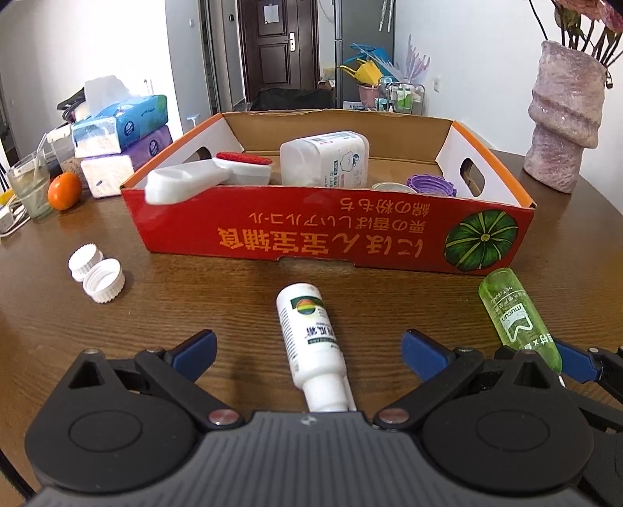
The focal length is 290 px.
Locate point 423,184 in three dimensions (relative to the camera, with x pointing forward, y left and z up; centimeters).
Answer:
(29.1, -12.3, 8.2)

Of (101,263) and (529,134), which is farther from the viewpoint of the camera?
(529,134)

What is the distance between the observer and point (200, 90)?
104.25 inches

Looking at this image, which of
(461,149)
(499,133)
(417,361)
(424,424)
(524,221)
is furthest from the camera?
(499,133)

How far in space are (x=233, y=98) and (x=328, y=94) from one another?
2931 mm

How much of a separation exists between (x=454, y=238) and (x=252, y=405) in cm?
17.3

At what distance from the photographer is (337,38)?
7.112ft

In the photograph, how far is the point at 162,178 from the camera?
0.13 metres

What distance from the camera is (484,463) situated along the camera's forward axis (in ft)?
0.13

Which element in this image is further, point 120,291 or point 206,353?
point 120,291

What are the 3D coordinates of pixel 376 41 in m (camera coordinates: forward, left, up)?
(2.151, -0.633, 2.085)

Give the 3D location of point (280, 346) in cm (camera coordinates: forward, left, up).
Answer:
(17.7, 1.9, -5.4)

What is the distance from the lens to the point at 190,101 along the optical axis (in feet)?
7.99

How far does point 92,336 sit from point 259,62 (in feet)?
15.49

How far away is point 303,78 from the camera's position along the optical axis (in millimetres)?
3861

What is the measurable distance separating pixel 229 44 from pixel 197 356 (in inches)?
173.95

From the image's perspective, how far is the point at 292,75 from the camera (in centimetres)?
382.7

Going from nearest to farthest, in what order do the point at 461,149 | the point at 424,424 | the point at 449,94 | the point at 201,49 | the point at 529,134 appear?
the point at 424,424, the point at 461,149, the point at 529,134, the point at 449,94, the point at 201,49

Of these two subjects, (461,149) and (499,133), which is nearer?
(461,149)

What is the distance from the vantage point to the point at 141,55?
1806 mm

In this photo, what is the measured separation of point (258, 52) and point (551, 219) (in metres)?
4.67

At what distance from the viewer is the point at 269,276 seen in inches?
8.80

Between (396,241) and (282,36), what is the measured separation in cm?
464.2
